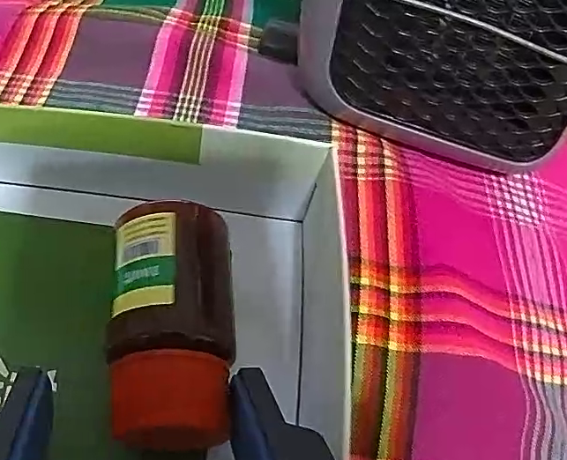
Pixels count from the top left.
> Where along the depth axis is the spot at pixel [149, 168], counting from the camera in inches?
Approx. 6.1 inches
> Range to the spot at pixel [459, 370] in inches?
Approx. 6.1 inches
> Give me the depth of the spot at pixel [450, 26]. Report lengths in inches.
Approx. 6.4 inches
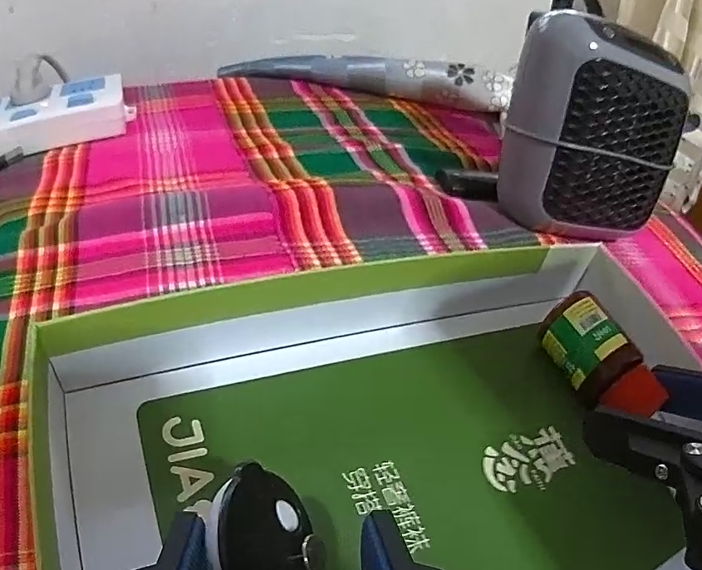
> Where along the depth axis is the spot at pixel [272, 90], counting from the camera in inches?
Approx. 15.9 inches
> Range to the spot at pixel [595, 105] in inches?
Approx. 9.2 inches
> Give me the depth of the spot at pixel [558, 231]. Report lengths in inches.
Approx. 11.1 inches
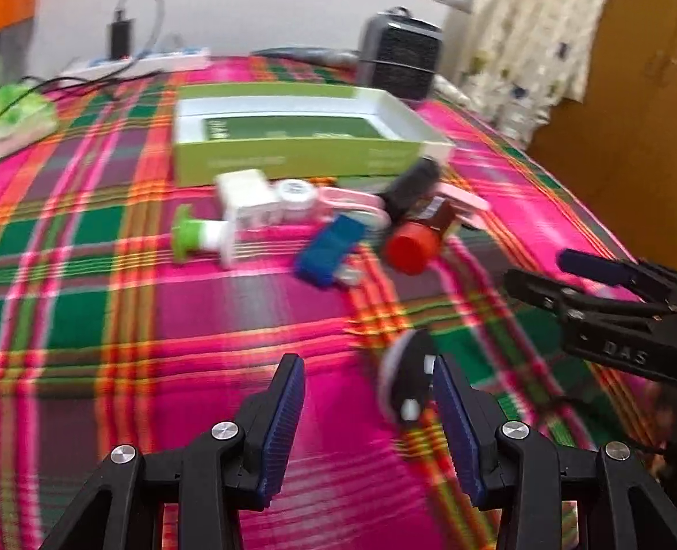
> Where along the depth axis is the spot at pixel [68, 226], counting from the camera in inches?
Approx. 7.4 inches
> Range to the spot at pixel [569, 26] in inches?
Approx. 27.0 inches
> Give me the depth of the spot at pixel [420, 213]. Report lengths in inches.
Approx. 8.5 inches
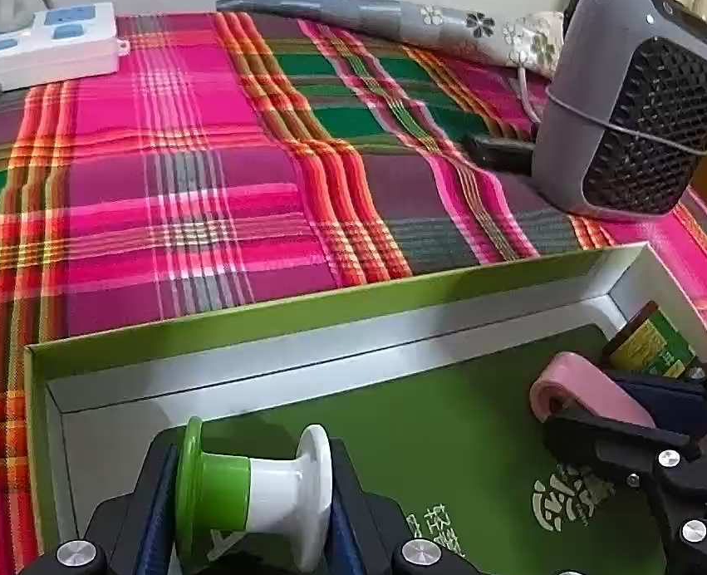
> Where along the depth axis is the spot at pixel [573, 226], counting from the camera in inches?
Approx. 10.0 inches
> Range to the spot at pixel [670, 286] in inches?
Approx. 7.6 inches
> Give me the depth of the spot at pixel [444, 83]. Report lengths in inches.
Approx. 13.4 inches
